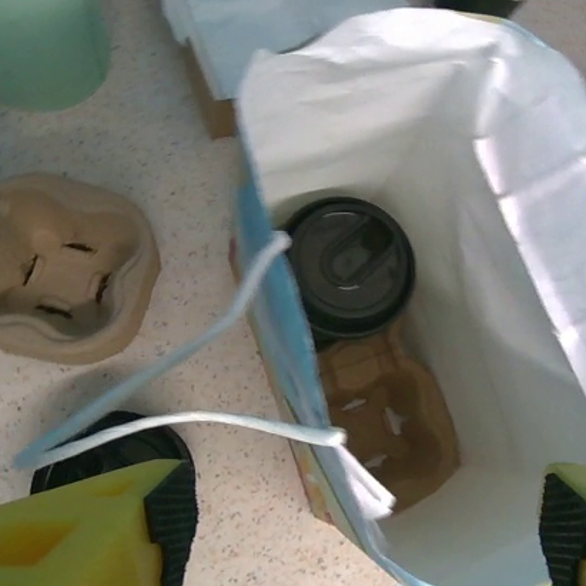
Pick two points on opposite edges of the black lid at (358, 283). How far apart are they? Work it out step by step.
True size ≈ 8.3 cm
Endpoints: (333, 199), (374, 333)
Apparent size = sqrt((374 - 333)^2 + (333 - 199)^2) = 140 px
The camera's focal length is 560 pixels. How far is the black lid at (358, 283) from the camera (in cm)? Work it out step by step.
Depth = focal length * true size / apparent size = 560 * 8.3 / 140 = 33.2 cm
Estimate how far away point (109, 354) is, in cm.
34.8
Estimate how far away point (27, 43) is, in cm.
36.1
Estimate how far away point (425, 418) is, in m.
0.41
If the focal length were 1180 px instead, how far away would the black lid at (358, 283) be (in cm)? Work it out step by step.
Depth = focal length * true size / apparent size = 1180 * 8.3 / 140 = 70.0 cm
